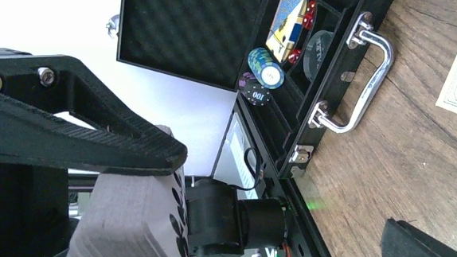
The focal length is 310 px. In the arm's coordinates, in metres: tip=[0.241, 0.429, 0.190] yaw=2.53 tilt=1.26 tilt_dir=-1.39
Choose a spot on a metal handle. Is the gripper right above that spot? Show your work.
Metal handle: pixel (361, 34)
Going straight down, the gripper lands at: (258, 238)
Error right in the image ≈ -0.091 m, after correcting for the viewing angle (in raw pixels, the point is right of the landing spot)
Error up in the image ≈ 0.167 m
Image right, in the arm's axes = (cos(yaw), sin(yaw)) = (cos(2.53), sin(2.53)) = (-0.819, 0.574)
Image up, in the arm's axes = (-sin(yaw), cos(yaw)) = (-0.574, -0.819)
Move = error right × image right + error up × image up = -0.091 × (-0.819, 0.574) + 0.167 × (-0.574, -0.819) = (-0.021, -0.189) m
Target = tip + move = (0.241, 0.429) + (-0.021, -0.189) = (0.220, 0.240) m
Distance to move = √((-0.021)² + (-0.189)²) = 0.190 m
Lined up (within 0.02 m)? 0.190 ≥ 0.02, so no
